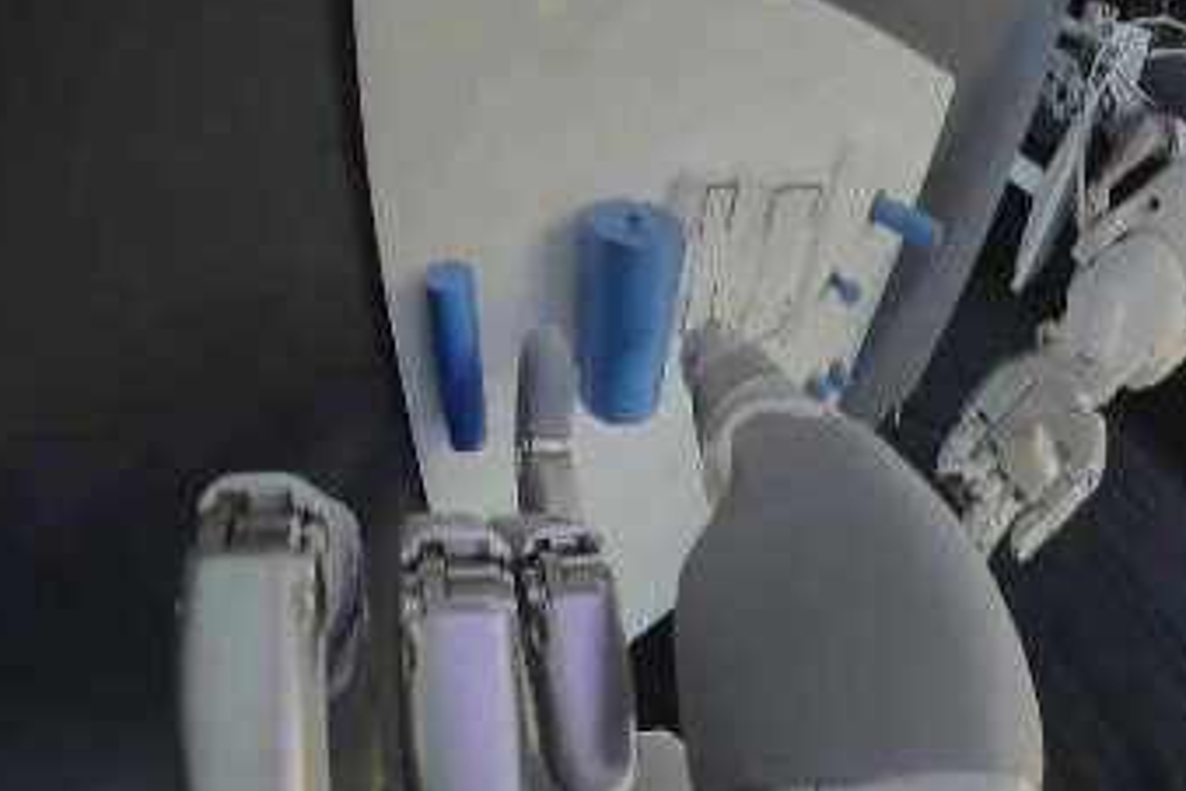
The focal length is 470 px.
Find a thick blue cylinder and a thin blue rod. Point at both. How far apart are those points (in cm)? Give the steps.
Thick blue cylinder: pixel (627, 309), depth ≈ 14.1 cm
Thin blue rod: pixel (460, 351), depth ≈ 12.3 cm
Offset across the image ≈ 4.8 cm
Depth offset = 14.1 − 12.3 = 1.8 cm
Distance = √(offset across the image² + depth offset²) = √(4.8² + 1.8²) = 5.1 cm
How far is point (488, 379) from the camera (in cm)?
15.7
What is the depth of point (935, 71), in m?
0.239
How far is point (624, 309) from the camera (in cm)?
14.1
